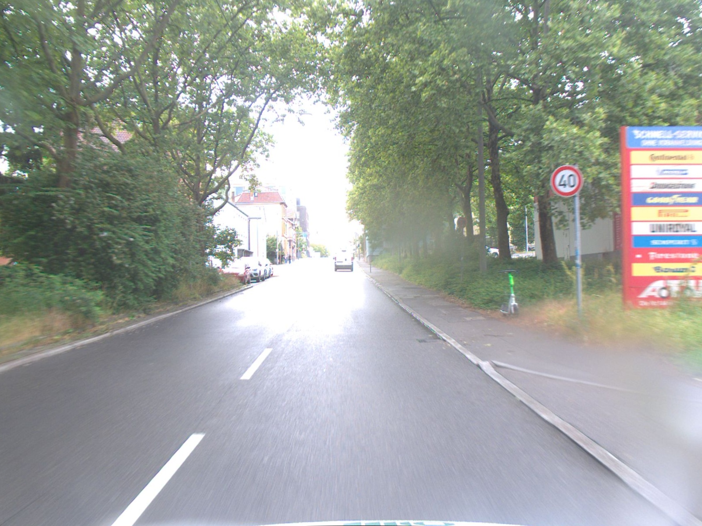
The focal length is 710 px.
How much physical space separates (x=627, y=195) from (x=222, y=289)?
19.3 meters

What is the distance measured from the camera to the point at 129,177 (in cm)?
1718

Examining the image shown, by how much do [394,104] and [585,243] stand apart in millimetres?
20455

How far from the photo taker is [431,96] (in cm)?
1946

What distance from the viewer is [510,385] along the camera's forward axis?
8.61 meters

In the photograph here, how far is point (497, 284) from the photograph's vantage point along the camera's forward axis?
21.3 m

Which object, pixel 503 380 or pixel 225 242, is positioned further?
pixel 225 242

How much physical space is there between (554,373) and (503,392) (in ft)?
3.46

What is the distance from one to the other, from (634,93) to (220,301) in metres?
15.0

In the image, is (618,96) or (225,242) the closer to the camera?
(618,96)

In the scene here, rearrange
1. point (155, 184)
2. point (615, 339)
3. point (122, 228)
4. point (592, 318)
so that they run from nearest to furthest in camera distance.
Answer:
point (615, 339)
point (592, 318)
point (122, 228)
point (155, 184)

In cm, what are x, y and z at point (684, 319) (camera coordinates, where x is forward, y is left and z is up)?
(1099, -521, -84)

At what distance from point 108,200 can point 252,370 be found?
818 centimetres

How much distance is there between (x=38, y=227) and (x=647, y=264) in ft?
45.2

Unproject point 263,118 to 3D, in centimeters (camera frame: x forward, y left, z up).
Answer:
(3703, 458, 720)

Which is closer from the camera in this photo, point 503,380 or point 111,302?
point 503,380

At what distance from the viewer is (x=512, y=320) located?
654 inches

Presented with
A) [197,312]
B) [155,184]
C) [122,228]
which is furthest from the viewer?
[197,312]

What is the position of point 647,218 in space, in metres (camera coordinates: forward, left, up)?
(13.75, -5.79, 0.82)

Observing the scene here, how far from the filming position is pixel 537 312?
16270 millimetres

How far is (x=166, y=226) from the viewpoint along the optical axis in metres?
18.2

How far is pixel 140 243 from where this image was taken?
16.6 metres

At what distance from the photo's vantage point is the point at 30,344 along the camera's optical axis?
37.5ft
